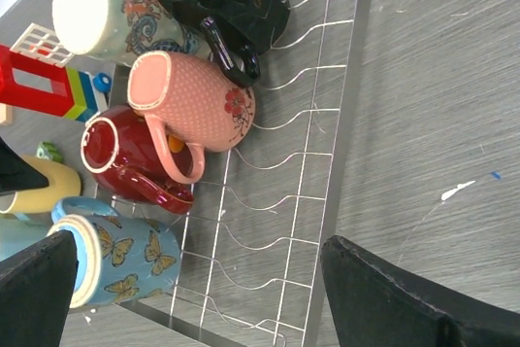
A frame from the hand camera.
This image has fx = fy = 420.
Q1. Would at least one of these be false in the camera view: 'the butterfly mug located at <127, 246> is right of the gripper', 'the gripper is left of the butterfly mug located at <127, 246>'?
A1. yes

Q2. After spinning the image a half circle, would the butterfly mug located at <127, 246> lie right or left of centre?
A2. right

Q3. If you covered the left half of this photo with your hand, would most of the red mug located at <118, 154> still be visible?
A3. no

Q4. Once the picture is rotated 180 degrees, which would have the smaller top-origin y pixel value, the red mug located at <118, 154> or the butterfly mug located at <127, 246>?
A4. the butterfly mug

